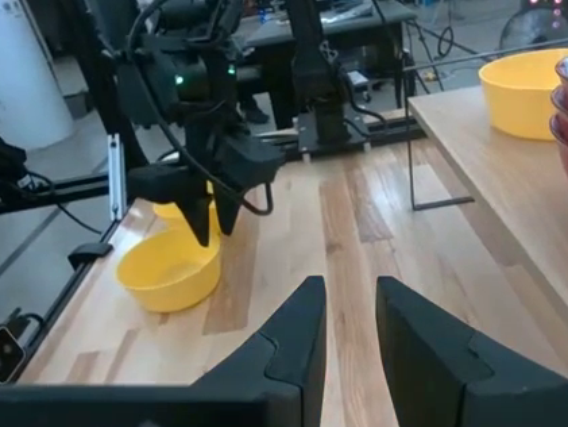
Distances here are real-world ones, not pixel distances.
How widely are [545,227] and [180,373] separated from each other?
1.078 feet

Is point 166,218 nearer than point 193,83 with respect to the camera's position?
No

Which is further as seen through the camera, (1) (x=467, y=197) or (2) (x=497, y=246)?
(1) (x=467, y=197)

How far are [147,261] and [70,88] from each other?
4.00m

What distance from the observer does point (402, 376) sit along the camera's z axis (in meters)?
0.08

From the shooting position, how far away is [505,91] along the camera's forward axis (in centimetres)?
33.3

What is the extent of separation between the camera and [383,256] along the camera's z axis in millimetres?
498

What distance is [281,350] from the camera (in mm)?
68

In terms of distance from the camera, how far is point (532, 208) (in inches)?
10.44

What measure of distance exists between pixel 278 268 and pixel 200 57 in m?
0.24

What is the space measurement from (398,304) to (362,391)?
297mm

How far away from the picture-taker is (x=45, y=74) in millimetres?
3684

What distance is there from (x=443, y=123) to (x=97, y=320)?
0.43m

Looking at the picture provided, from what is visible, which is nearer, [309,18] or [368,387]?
[368,387]

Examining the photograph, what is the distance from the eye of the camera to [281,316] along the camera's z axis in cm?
8.2

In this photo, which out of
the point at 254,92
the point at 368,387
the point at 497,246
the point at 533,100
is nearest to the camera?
the point at 533,100

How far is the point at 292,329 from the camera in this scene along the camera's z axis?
7.6 centimetres

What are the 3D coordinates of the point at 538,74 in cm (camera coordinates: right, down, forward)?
(22.3, -12.1, 36.9)

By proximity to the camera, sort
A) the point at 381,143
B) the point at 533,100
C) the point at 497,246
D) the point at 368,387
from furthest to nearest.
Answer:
the point at 381,143, the point at 497,246, the point at 368,387, the point at 533,100

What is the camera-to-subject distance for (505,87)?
33.1cm

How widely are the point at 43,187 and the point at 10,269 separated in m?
1.88

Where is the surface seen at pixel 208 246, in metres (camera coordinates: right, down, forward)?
(-0.089, 0.039, 0.527)

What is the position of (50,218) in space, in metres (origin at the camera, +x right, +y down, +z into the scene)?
(-1.471, 0.030, 2.840)
